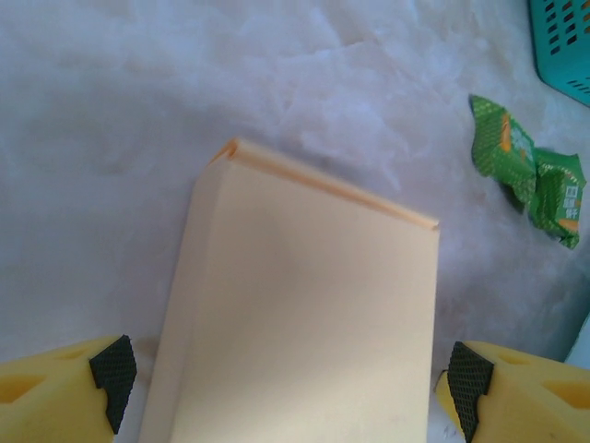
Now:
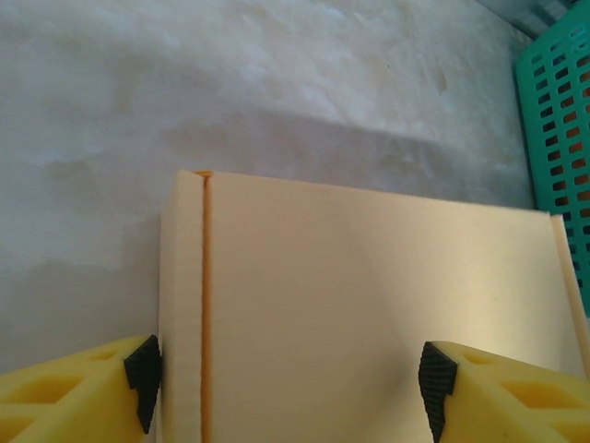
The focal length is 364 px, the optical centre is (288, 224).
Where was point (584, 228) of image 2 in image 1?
[564, 6]
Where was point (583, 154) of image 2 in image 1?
out of view
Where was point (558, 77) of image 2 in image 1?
out of view
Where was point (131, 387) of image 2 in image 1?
on the gripper
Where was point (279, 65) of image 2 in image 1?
out of view
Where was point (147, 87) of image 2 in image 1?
out of view
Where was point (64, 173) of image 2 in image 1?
out of view
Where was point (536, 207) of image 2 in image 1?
[530, 12]
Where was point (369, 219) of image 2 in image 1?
out of view
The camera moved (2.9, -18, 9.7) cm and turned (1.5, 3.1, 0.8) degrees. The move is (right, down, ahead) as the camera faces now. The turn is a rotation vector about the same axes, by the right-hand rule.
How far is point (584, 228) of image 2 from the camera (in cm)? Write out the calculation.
Same point in image 1: (564, 6)
Lens distortion: small
With the camera's turn undone = (564, 6) rotated by (-1.5, -3.1, -0.8) degrees = (528, 23)
Disparity in y = 23 − 228 = -205 px
Pixels from centre = 23 − 224 = -201 px
Depth = (focal length × move down − pixels from centre × move ahead) / disparity = (364 × (-18) − (-201) × 9.7) / (-205) = (-6552 − (-1949.7)) / (-205) = -4602.3 / (-205) = 22.5 cm
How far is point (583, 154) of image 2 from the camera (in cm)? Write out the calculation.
Same point in image 1: out of view, so can't triangulate
Depth ≈ 22.3 cm
